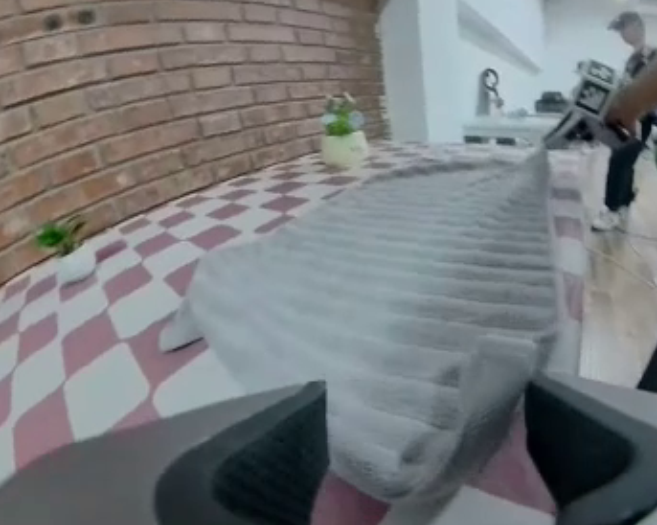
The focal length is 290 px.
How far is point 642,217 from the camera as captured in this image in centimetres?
138.7

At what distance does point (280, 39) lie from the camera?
765 mm

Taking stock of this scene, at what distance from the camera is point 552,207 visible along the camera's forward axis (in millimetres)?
317

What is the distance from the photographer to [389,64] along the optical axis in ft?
3.535

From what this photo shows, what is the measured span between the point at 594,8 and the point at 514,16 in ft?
9.112

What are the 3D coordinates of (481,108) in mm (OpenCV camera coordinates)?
(1242, -1336, 2010)

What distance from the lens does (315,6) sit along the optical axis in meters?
0.796

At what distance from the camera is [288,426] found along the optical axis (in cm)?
9.0

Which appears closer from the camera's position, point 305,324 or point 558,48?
point 305,324

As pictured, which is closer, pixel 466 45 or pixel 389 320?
pixel 389 320

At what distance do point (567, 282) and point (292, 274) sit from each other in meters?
0.262

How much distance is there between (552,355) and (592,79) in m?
0.462

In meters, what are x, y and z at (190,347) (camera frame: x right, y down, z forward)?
(-0.116, 0.070, 0.243)

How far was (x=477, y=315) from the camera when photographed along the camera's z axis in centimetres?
18.9

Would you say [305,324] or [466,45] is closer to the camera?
[305,324]

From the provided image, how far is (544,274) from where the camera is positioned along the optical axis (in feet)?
0.690

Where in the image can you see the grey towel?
(399, 282)

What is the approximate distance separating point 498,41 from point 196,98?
8.807 feet
